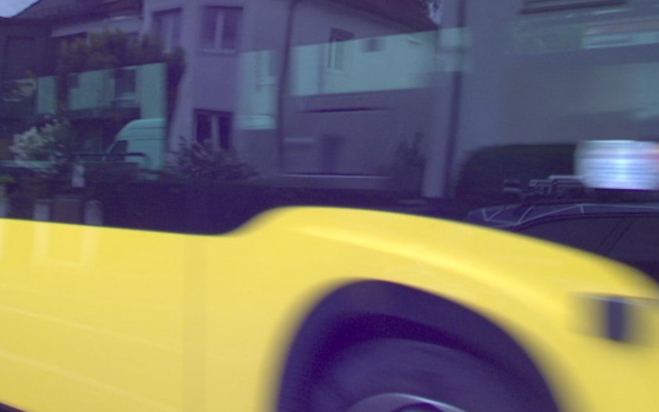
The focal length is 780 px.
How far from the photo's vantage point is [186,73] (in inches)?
247

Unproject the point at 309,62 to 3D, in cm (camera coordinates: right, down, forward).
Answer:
(-7, -45, 250)

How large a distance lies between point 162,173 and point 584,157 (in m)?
1.48

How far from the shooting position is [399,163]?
2260 mm

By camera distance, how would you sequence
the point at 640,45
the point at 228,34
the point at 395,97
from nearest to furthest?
the point at 640,45 < the point at 395,97 < the point at 228,34

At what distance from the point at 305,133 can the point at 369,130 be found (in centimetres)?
36

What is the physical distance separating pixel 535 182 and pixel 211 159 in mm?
1061

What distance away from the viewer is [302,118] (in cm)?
253

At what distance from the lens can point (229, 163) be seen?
260cm

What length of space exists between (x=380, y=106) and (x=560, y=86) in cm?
58

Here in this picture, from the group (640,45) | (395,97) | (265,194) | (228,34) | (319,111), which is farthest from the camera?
(265,194)

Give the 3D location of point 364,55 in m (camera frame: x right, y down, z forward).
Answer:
(0.10, -0.43, 2.30)

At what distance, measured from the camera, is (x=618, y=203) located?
77.4 inches

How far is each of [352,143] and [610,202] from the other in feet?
2.38

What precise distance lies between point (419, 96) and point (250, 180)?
71 cm

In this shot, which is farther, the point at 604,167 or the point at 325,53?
the point at 325,53

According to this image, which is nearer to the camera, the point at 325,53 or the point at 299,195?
the point at 325,53

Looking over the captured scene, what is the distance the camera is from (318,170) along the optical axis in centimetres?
249

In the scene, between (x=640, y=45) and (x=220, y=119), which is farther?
(x=220, y=119)

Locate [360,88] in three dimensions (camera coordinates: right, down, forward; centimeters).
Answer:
(9, -35, 240)

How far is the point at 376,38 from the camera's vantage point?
7.88 feet

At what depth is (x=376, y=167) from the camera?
2.28 meters

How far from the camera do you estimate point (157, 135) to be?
278 cm
